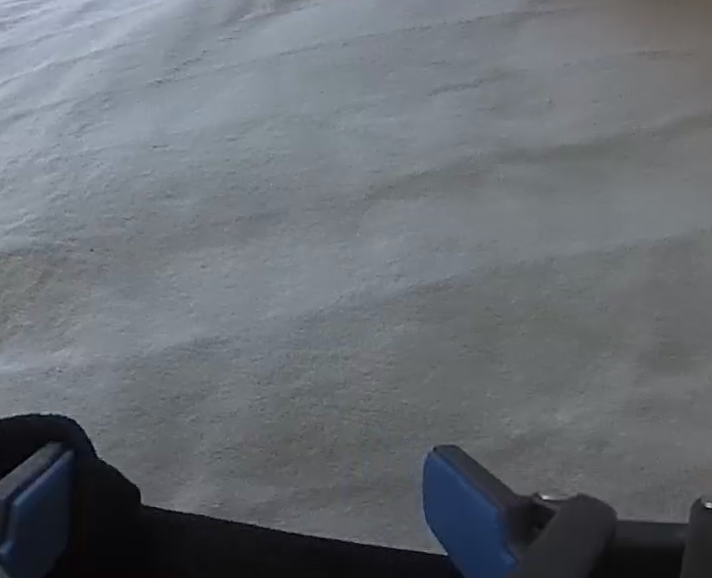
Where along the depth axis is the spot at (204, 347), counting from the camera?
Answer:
About 22.5 cm
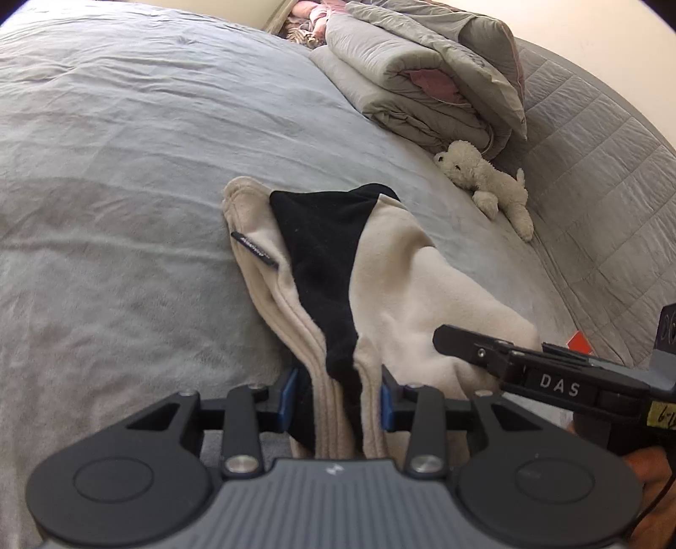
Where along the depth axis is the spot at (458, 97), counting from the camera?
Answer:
About 66.9 cm
